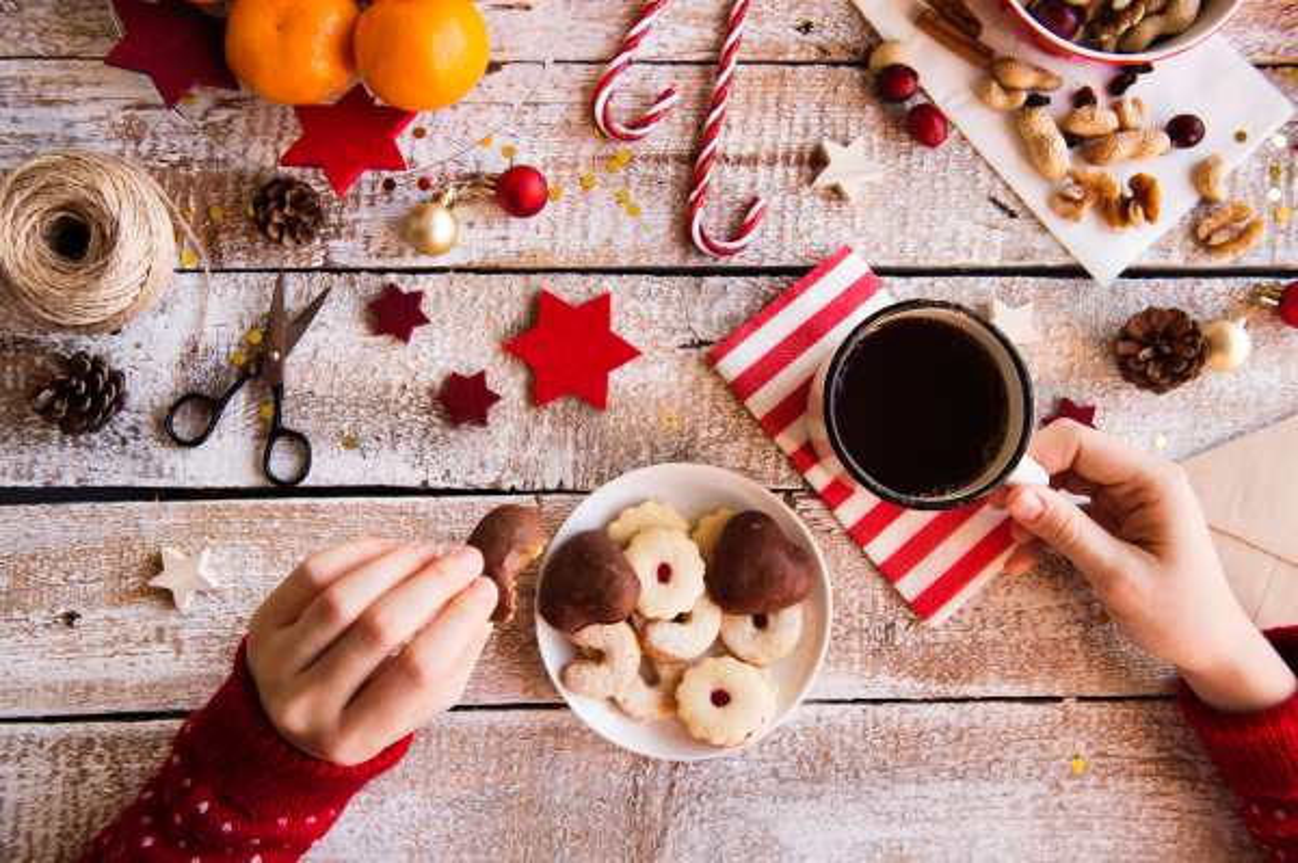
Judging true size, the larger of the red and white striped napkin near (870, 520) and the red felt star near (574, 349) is the red and white striped napkin.
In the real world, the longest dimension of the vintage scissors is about 9.1 centimetres.
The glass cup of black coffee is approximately 8.6 centimetres in width.
